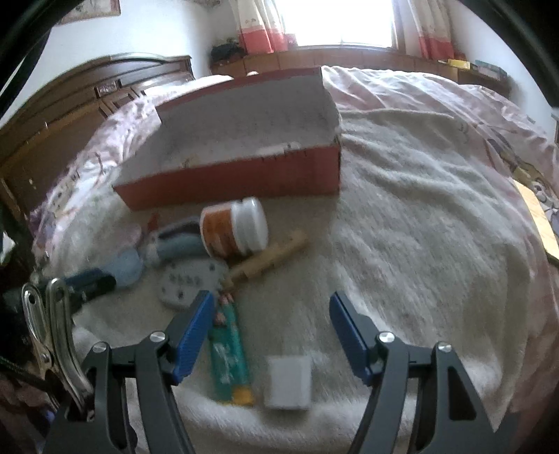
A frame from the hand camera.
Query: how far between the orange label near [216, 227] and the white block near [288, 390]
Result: about 113 millimeters
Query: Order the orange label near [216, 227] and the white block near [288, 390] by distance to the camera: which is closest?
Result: the white block
